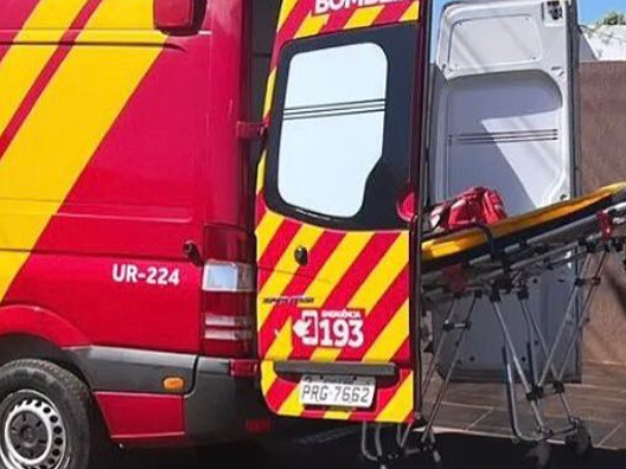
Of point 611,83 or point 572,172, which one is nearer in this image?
point 572,172

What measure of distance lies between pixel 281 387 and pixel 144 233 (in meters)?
0.94

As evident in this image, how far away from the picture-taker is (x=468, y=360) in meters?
6.45

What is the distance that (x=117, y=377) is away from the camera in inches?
217

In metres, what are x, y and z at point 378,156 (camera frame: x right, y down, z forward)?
(0.28, -0.33, 4.98)

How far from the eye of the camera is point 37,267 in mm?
5696

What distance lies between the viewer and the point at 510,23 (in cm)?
682

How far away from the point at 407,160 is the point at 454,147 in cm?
211

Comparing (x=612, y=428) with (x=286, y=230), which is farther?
(x=612, y=428)

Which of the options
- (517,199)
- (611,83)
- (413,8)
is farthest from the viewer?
(611,83)

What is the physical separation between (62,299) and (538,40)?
9.94 ft

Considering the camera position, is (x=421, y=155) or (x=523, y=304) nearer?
(x=421, y=155)

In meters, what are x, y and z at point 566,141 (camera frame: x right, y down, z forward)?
(1.43, -0.53, 6.64)

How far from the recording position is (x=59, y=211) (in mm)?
5648

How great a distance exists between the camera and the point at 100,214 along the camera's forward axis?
555cm

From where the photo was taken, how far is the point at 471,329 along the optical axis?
646 centimetres

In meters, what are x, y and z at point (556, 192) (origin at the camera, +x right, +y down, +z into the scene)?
(1.38, -0.24, 6.66)

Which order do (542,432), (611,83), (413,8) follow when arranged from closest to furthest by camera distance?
(413,8)
(542,432)
(611,83)

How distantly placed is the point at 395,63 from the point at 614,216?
1366 mm

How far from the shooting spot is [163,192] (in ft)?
17.7

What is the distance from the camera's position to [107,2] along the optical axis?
5.56m

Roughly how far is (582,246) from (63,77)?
2.61 m

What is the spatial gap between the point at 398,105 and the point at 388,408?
1.26m
